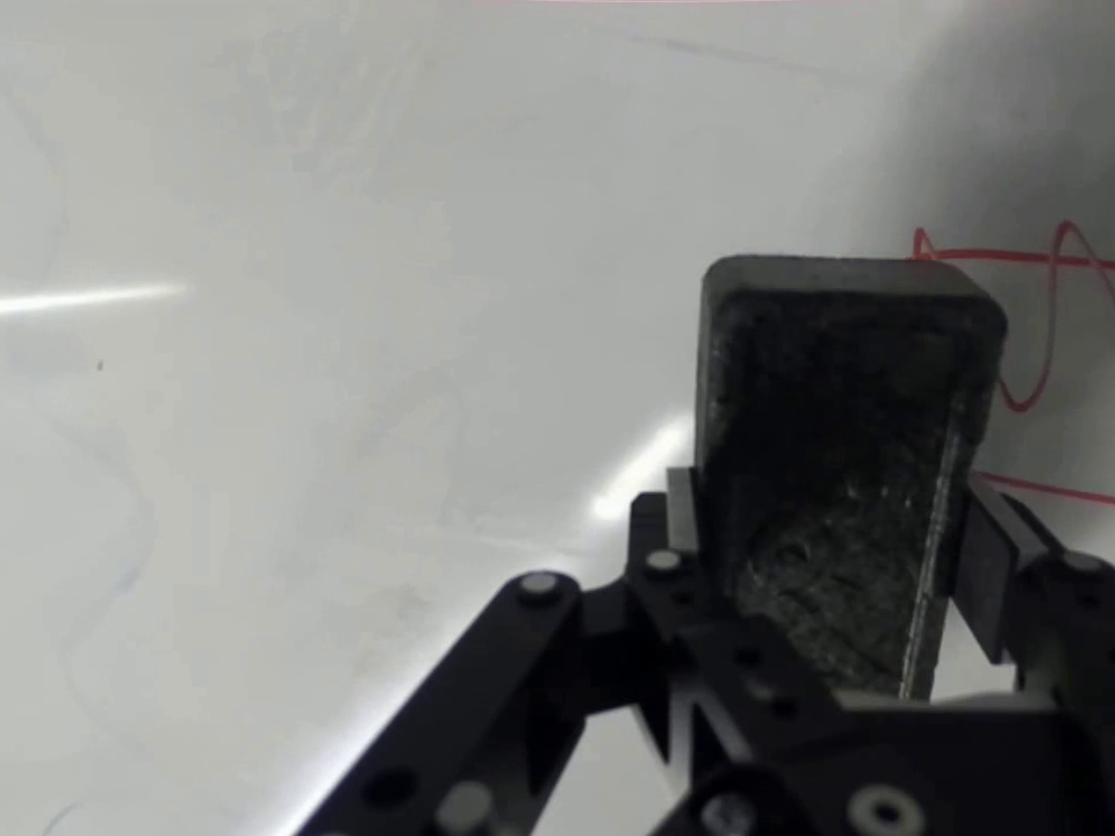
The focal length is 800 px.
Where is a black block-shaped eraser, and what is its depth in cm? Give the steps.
Location: (850, 361)
Endpoints: (694, 448), (962, 486)
Size in the image = √((962 − 694)² + (486 − 448)²) = 271 px
Physical size ≈ 4.9 cm
Depth = focal length × physical size / size in the image = 800 × 4.9 / 271 = 14.5 cm
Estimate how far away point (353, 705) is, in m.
0.281
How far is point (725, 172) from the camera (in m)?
0.209
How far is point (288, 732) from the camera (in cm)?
29.2
